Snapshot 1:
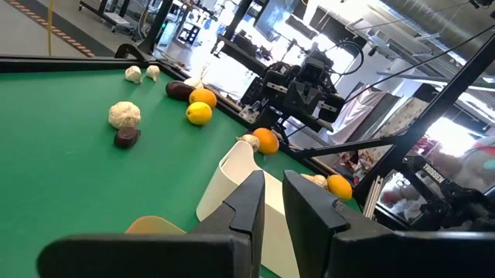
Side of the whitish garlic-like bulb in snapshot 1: left.
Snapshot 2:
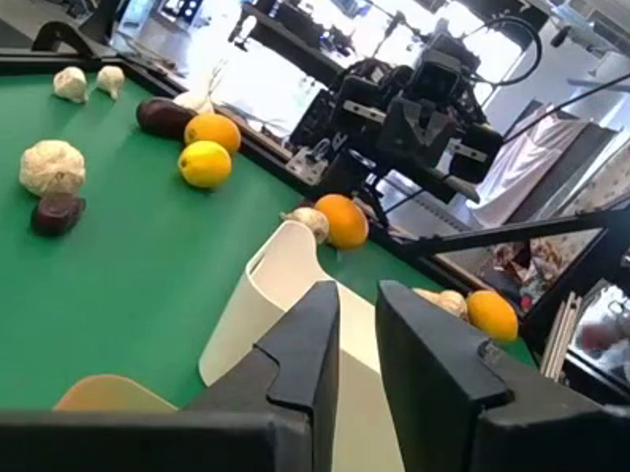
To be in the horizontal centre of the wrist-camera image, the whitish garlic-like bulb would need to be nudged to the right.
